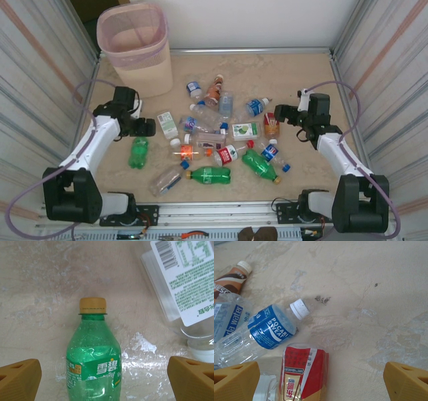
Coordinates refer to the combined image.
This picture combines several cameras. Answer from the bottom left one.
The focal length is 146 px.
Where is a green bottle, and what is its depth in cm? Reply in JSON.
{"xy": [93, 363], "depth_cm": 13.7}
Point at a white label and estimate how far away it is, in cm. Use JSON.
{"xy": [185, 274], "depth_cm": 13.9}
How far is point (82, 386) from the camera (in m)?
0.136
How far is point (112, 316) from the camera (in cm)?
18.7
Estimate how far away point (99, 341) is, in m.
0.147
